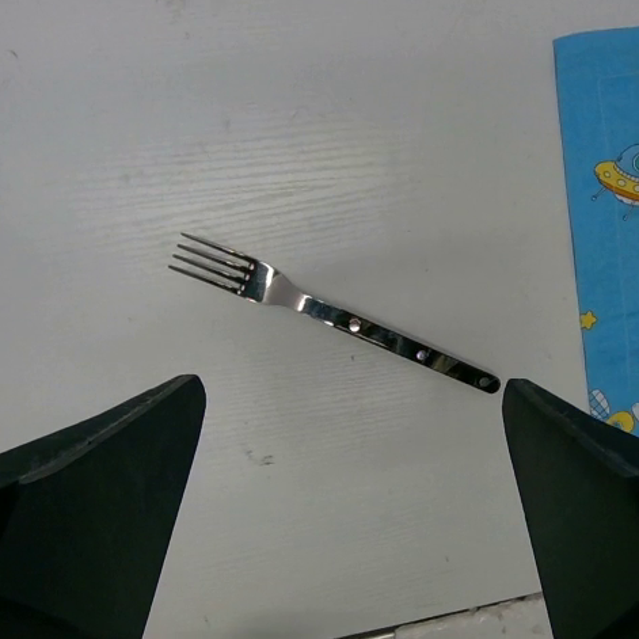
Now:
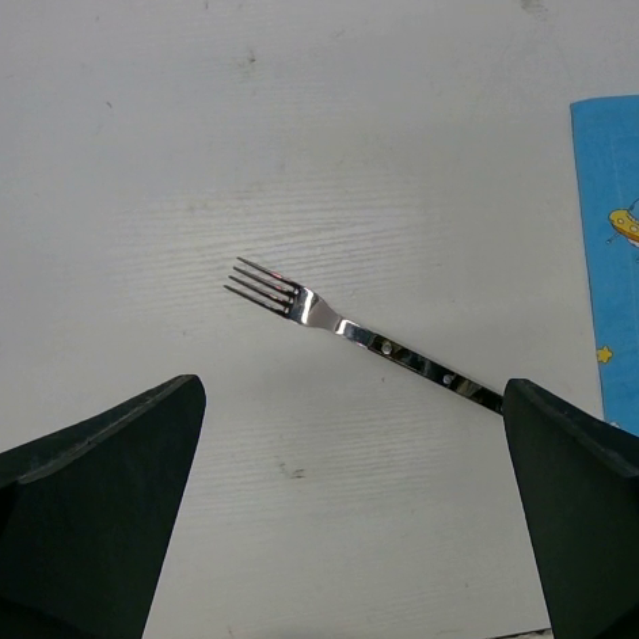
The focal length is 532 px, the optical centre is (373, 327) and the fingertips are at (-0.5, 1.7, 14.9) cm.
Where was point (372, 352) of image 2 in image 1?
[339, 330]
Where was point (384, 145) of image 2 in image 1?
[343, 95]
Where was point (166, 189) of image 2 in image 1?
[93, 155]
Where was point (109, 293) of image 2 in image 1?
[39, 279]
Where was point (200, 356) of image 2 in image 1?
[151, 342]
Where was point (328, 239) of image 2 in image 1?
[285, 206]
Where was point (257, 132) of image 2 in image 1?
[194, 83]
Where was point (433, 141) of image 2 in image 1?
[399, 88]
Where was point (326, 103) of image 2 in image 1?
[273, 47]
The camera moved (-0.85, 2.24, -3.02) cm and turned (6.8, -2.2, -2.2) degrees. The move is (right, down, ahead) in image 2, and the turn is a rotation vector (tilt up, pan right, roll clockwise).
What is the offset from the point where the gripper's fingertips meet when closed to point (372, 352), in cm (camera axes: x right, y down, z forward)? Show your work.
Same point in image 1: (339, 330)
Lens distortion: small
Corrected for the turn = (339, 330) rotated by (-6.8, 2.2, 2.2) degrees = (358, 392)
Shift in y = 392 - 352 = 40 px
Pixels from centre = 392 - 327 = 65 px
Depth = (focal length · move down - pixels from centre · move ahead) / shift = (532 · 2.24 - 65 · (-3.02)) / 40 = (1191.68 - (-196.3)) / 40 = 1387.98 / 40 = 34.7 cm
Right of the camera = (x - centre x) · depth / focal length = (372 - 373) · 34.7 / 532 = -0.1 cm
Down from the camera = (y - centre y) · depth / focal length = (352 - 327) · 34.7 / 532 = 1.6 cm
Offset = (right, down, depth) - fingertips = (-0.1, 1.6, 34.7) - (-0.5, 1.7, 14.9) = (0.4, -0.1, 19.8) cm
If I closed now, would that point be between the fingertips? no
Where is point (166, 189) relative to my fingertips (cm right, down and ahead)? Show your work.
Same point in image 1: (93, 155)
Lens distortion: small
Corrected for the turn = (93, 155) rotated by (-6.8, 2.2, 2.2) degrees = (132, 215)
Shift in x = 132 - 166 = -34 px
Pixels from centre = 132 - 373 = -241 px
Depth = (focal length · move right - pixels from centre · move ahead) / shift = (532 · (-0.85) - (-241) · (-3.02)) / (-34) = (-452.2 - 727.82) / (-34) = -1180.02 / (-34) = 34.7 cm
Right of the camera = (x - centre x) · depth / focal length = (166 - 373) · 34.7 / 532 = -13.5 cm
Down from the camera = (y - centre y) · depth / focal length = (189 - 327) · 34.7 / 532 = -9.0 cm
Offset = (right, down, depth) - fingertips = (-13.5, -9.0, 34.7) - (-0.5, 1.7, 14.9) = (-13.0, -10.7, 19.8) cm
If I closed now, would that point be between the fingertips? no
